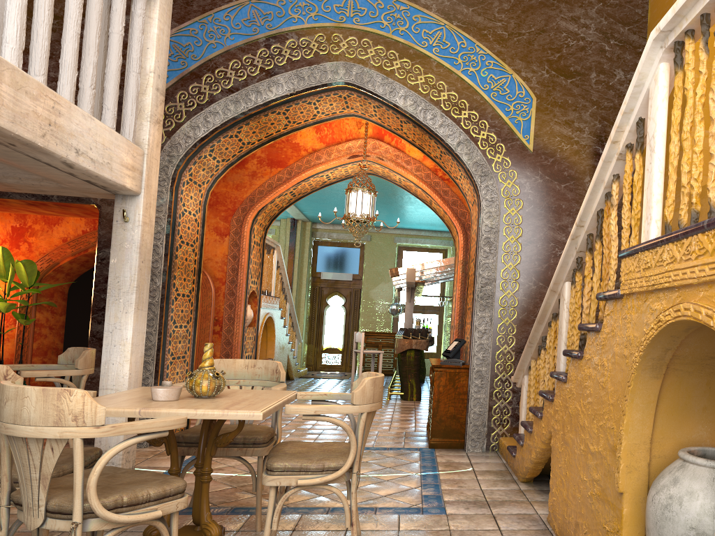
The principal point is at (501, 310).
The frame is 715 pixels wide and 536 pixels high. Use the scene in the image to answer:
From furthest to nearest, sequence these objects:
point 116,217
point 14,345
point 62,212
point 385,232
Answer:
point 385,232 → point 14,345 → point 62,212 → point 116,217

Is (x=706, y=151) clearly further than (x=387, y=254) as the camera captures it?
No

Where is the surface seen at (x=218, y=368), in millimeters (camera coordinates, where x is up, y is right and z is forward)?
(-459, -2240, 4739)

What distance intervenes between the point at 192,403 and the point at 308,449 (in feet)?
2.62

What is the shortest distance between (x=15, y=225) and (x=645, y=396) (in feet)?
35.7

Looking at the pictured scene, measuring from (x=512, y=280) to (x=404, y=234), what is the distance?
1130cm

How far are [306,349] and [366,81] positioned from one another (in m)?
12.1

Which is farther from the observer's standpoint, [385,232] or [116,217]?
[385,232]

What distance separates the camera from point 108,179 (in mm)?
4353

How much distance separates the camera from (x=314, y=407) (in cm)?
350

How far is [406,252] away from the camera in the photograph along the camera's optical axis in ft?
59.9

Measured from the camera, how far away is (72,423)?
2.55 meters

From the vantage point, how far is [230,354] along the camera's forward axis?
995cm

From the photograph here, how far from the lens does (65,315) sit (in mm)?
10336

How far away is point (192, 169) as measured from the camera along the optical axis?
23.6 ft

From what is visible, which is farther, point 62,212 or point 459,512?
point 62,212

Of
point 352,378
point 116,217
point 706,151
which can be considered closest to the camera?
point 116,217

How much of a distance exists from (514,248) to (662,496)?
4.97 metres

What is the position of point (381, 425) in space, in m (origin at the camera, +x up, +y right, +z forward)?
(-1.71, -1.75, 8.86)

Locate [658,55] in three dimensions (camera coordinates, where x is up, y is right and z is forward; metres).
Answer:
(1.35, 0.81, 3.15)

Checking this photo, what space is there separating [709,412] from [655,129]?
5.04ft

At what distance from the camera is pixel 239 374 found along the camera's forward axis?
15.8 feet

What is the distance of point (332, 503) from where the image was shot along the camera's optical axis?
4936 millimetres
